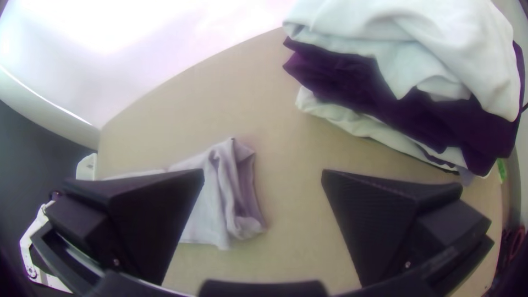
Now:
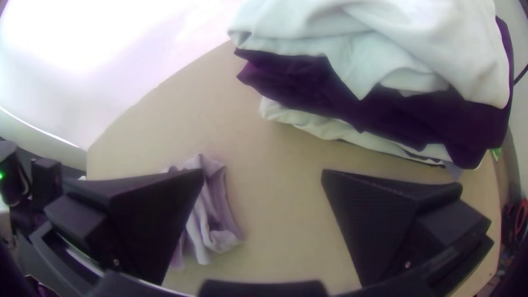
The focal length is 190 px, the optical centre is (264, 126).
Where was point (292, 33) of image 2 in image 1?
[351, 32]
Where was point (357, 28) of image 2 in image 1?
[403, 37]
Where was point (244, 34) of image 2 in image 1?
[298, 27]
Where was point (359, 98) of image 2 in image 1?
[398, 98]
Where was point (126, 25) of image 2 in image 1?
[159, 7]
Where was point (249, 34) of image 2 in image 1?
[303, 27]
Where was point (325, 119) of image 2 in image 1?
[357, 116]
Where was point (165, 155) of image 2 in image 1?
[191, 138]
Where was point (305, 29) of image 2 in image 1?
[363, 31]
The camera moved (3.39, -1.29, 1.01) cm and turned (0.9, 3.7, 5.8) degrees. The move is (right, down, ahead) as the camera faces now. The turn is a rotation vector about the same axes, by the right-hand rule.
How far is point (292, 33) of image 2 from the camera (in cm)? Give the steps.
In image 1: (351, 32)
Lens distortion: too large to triangulate
Estimated depth ≈ 12.9 cm
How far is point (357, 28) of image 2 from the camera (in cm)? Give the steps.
In image 1: (403, 37)
Lens distortion: too large to triangulate
Estimated depth ≈ 11.6 cm
